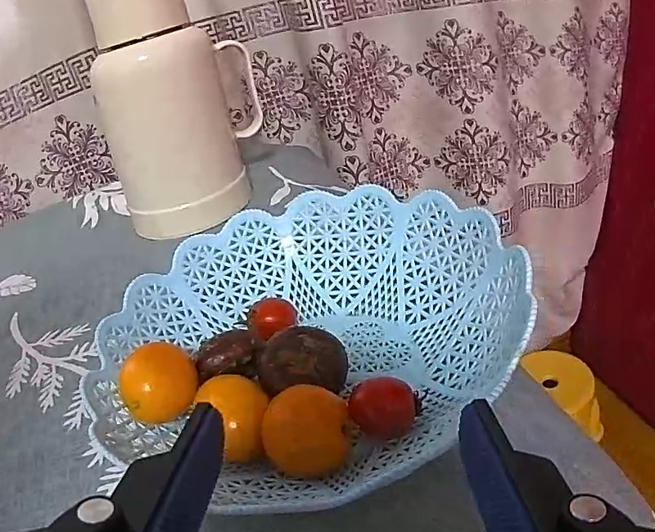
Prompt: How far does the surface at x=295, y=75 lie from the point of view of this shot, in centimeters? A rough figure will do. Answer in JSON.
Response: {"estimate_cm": 70}

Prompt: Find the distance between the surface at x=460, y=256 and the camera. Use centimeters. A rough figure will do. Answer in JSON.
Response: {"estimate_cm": 26}

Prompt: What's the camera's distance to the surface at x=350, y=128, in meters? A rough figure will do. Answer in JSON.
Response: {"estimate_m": 0.66}

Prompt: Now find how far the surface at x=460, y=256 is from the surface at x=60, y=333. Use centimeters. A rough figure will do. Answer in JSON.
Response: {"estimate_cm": 29}

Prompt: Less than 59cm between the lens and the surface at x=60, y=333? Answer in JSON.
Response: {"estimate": true}

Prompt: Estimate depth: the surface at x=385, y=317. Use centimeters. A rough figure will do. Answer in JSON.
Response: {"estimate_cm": 29}

